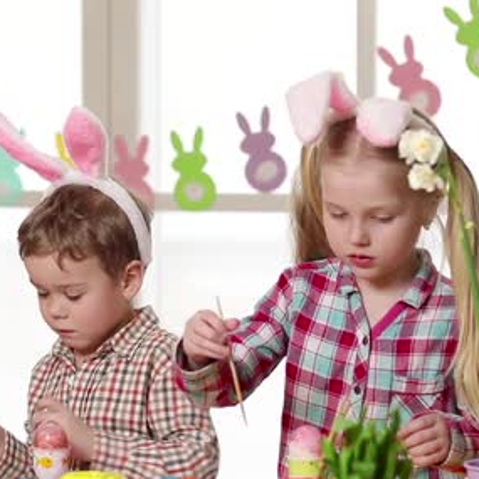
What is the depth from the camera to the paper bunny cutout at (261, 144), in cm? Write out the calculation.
Opposite edges: (241, 112), (259, 192)
True span parallel to the image plane ~ 22.3 cm
Span in the image = sqrt((259 - 241)**2 + (192 - 112)**2) = 82 px
Focal length ~ 1730 px
Depth = focal length * true span / span in the image = 1730 * 22.3 / 82 = 470.5 cm
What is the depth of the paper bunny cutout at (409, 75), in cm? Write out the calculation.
Opposite edges: (402, 40), (439, 109)
True span parallel to the image plane ~ 20.5 cm
Span in the image = sqrt((439 - 402)**2 + (109 - 40)**2) = 78 px
Depth = focal length * true span / span in the image = 1730 * 20.5 / 78 = 454.7 cm
